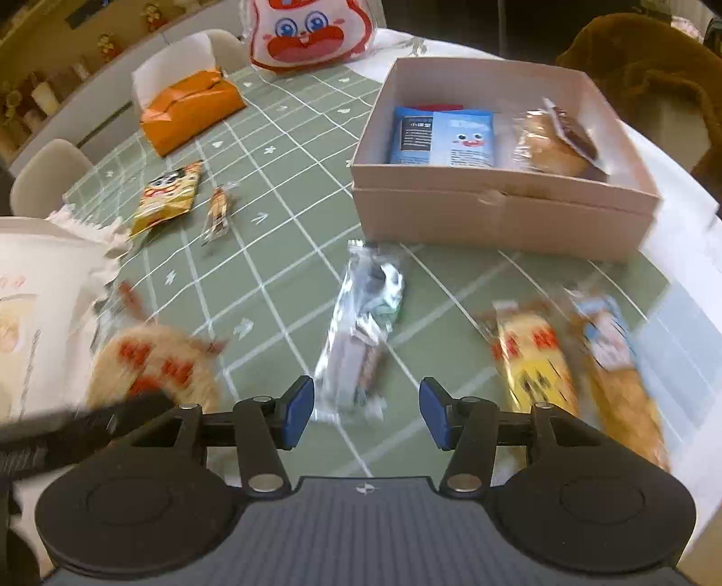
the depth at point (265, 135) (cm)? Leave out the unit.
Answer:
36.4
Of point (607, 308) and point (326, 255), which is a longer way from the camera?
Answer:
point (326, 255)
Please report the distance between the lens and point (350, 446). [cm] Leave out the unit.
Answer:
17.9
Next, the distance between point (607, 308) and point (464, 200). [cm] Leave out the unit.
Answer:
10.5
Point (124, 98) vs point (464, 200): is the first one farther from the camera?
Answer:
yes
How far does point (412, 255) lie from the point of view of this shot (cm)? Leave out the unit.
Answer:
23.0
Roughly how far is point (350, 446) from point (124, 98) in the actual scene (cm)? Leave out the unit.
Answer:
140.4
